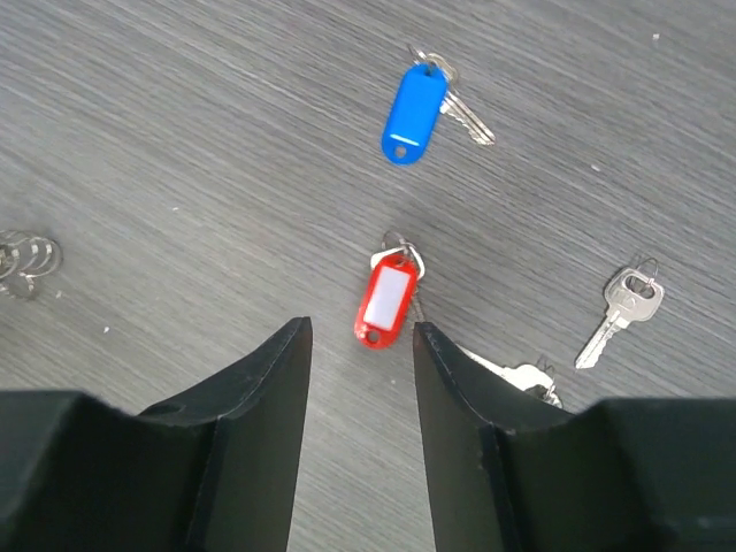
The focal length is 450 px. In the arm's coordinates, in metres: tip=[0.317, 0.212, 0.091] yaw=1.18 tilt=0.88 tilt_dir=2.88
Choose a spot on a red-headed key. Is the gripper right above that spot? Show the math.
Red-headed key: at (395, 276)
Where the gripper would land: (386, 311)
Gap right in the image ≈ 0.004 m
Gap up in the image ≈ 0.018 m
Image right, in the arm's axes = (cos(yaw), sin(yaw)) = (cos(1.18), sin(1.18)) = (0.381, 0.925)
Image up, in the arm's axes = (-sin(yaw), cos(yaw)) = (-0.925, 0.381)
Move = gap right · image right + gap up · image up = 0.004 · (0.381, 0.925) + 0.018 · (-0.925, 0.381) = (-0.015, 0.011) m
New position = tip + move = (0.317, 0.212) + (-0.015, 0.011) = (0.302, 0.223) m
Length of the move = √((-0.015)² + 0.011²) = 0.019 m
Lined up (within 0.02 m)? 0.019 < 0.02, so yes
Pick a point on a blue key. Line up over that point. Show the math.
Blue key: at (422, 89)
Where the gripper would land: (386, 311)
Gap right in the image ≈ 0.016 m
Gap up in the image ≈ 0.107 m
Image right, in the arm's axes = (cos(yaw), sin(yaw)) = (cos(1.18), sin(1.18)) = (0.381, 0.925)
Image up, in the arm's axes = (-sin(yaw), cos(yaw)) = (-0.925, 0.381)
Move = gap right · image right + gap up · image up = 0.016 · (0.381, 0.925) + 0.107 · (-0.925, 0.381) = (-0.093, 0.056) m
New position = tip + move = (0.317, 0.212) + (-0.093, 0.056) = (0.224, 0.268) m
Length of the move = √((-0.093)² + 0.056²) = 0.109 m
Lined up before moving (within 0.02 m)? 0.109 ≥ 0.02, so no
